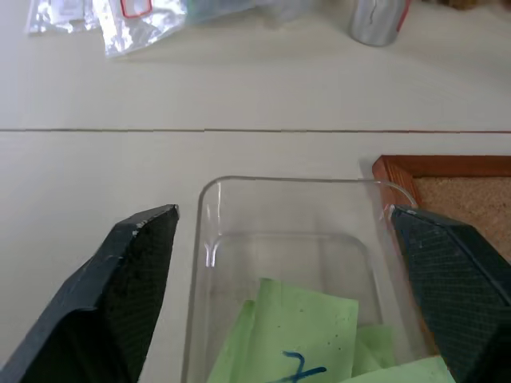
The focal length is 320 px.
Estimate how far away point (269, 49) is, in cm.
30.4
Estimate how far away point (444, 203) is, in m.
0.197
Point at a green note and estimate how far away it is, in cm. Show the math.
Position in the image: (309, 323)
Edges: (252, 330), (353, 354)
Size in the image = sqrt((353 - 252)^2 + (354 - 330)^2) = 104 px
True size: about 4.8 cm
Distance from the camera = focal length * true size / size in the image = 320 * 4.8 / 104 = 14.8 cm
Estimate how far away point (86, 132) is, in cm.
23.9
